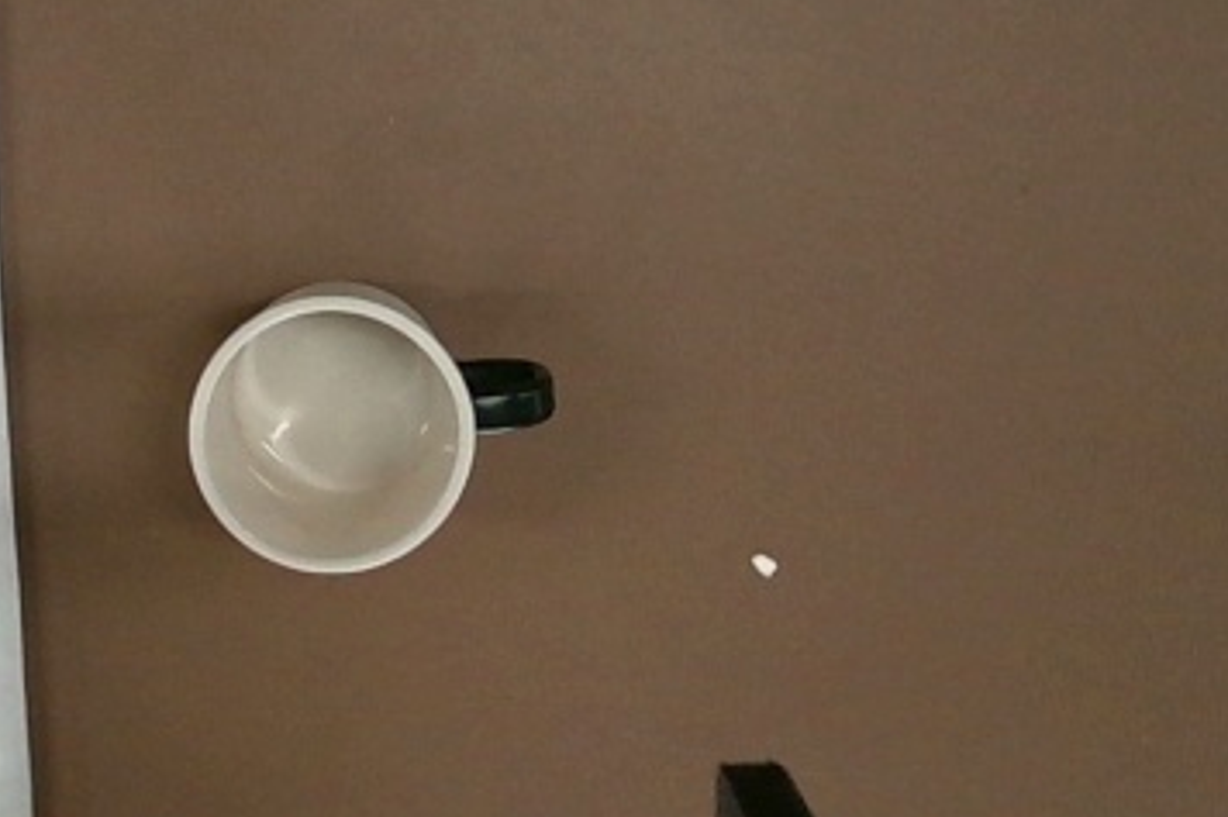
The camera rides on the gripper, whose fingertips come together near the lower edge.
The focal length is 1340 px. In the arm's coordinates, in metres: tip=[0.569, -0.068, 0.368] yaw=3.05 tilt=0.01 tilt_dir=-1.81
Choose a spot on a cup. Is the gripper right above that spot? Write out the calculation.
Cup: pixel (332, 432)
Where the gripper would land: (378, 351)
Offset right in the picture ≈ -0.018 m
Offset up in the picture ≈ -0.033 m
Picture right, in the arm's axes = (cos(yaw), sin(yaw)) = (cos(3.05), sin(3.05)) = (-0.996, 0.091)
Picture up, in the arm's axes = (-sin(yaw), cos(yaw)) = (-0.091, -0.996)
Move = offset right × picture right + offset up × picture up = -0.018 × (-0.996, 0.091) + (-0.033) × (-0.091, -0.996) = (0.021, 0.031) m
Goal = tip + move = (0.569, -0.068) + (0.021, 0.031) = (0.590, -0.037) m
Length of the move = √(0.021² + 0.031²) = 0.037 m
Lined up (within 0.02 m)? 0.037 ≥ 0.02, so no
